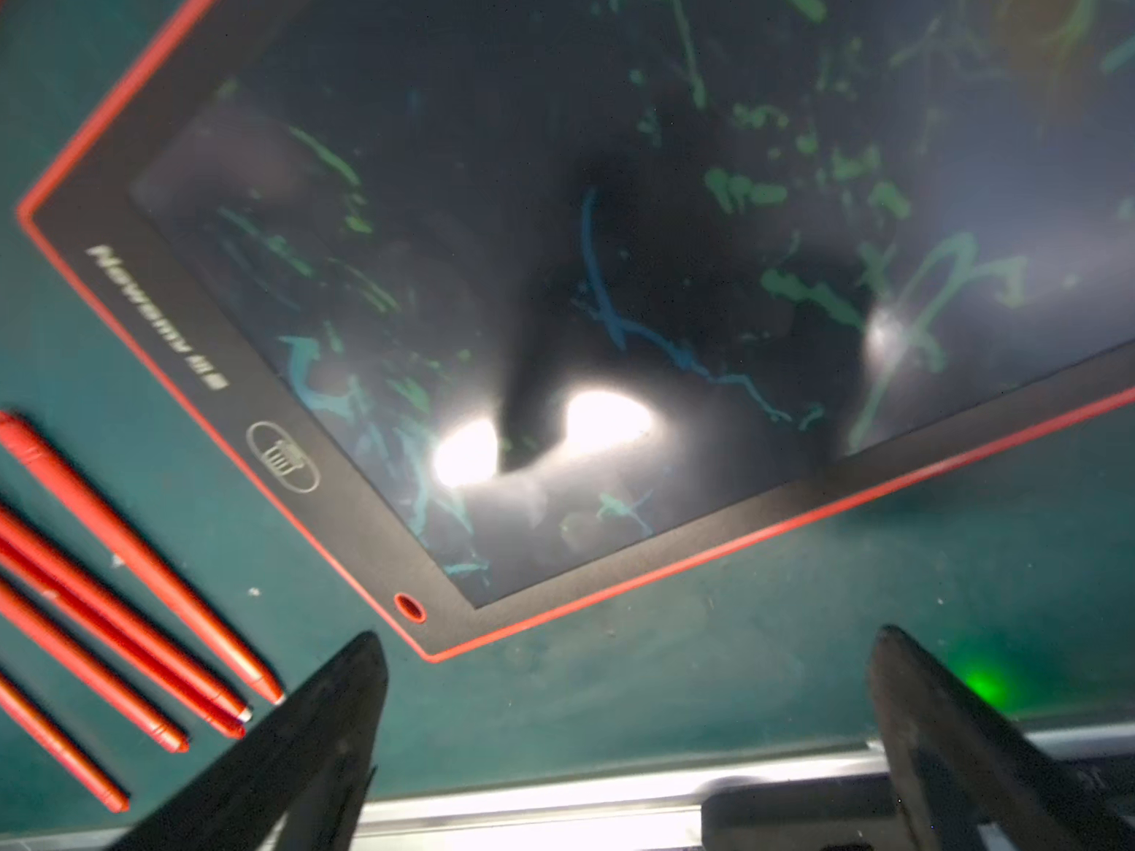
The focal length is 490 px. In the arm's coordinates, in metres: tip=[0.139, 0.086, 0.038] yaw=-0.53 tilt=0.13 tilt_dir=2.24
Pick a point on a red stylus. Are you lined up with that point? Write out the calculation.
Red stylus: pixel (112, 794)
Where the gripper would land: (635, 539)
Offset right in the image ≈ -0.225 m
Offset up in the image ≈ -0.154 m
Image right, in the arm's axes = (cos(yaw), sin(yaw)) = (cos(-0.53), sin(-0.53)) = (0.863, -0.506)
Image up, in the arm's axes = (-sin(yaw), cos(yaw)) = (0.506, 0.863)
Move = offset right × image right + offset up × image up = -0.225 × (0.863, -0.506) + (-0.154) × (0.506, 0.863) = (-0.272, -0.019) m
New position = tip + move = (0.139, 0.086) + (-0.272, -0.019) = (-0.133, 0.067) m
Distance to move = √((-0.272)² + (-0.019)²) = 0.273 m
Lined up (within 0.02 m)? 0.273 ≥ 0.02, so no
